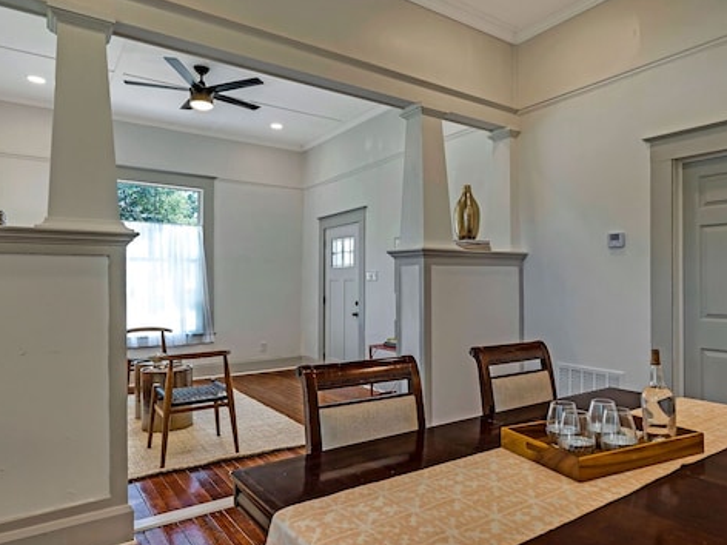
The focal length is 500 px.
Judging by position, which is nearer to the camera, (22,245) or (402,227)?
(22,245)

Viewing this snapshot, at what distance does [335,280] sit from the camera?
21.2ft

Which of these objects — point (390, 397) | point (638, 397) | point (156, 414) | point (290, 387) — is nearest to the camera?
point (390, 397)

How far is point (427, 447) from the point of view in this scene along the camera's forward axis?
56.3 inches

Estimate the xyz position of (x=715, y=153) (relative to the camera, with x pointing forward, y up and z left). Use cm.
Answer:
(271, 69, -202)

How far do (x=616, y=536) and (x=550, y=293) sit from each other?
2.91m

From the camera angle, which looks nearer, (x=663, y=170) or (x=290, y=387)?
(x=663, y=170)

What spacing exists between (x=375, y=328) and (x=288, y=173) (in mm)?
2742

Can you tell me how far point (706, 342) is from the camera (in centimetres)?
279

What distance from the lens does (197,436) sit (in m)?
4.03

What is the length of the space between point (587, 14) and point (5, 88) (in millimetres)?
5263

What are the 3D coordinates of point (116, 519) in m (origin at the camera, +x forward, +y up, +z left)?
(2.35, -1.12, 1.10)

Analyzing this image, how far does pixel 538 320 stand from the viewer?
12.2 feet

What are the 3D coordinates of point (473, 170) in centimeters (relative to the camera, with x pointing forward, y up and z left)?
(439, 91, -99)

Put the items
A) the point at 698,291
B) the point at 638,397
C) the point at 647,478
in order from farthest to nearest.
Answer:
the point at 698,291, the point at 638,397, the point at 647,478

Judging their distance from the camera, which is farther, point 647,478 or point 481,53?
point 481,53

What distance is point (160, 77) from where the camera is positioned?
15.9 ft

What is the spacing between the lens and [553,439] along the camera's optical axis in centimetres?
132

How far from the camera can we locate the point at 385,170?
548 centimetres

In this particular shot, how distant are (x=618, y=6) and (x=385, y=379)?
3040 mm

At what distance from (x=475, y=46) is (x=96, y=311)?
3058 mm

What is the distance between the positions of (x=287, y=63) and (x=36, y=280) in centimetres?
167

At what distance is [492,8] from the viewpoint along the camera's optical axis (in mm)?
3500
